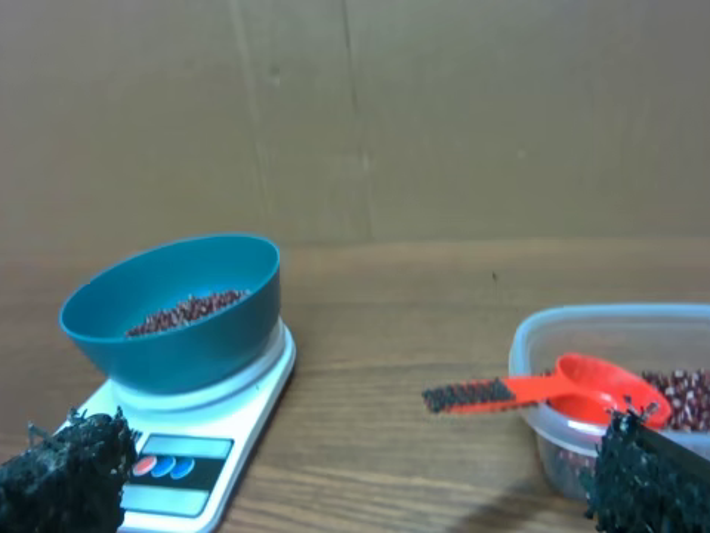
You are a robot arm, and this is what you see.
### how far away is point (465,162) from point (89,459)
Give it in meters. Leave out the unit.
0.557

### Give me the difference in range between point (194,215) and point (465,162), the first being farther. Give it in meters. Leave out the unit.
0.134

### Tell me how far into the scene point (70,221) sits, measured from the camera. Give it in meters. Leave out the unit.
0.783

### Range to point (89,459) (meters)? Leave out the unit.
0.080

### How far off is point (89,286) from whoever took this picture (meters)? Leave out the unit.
0.399

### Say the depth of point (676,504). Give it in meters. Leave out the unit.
0.072

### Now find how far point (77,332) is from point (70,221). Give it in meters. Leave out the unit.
0.509

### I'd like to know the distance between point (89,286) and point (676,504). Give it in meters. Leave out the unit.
0.423

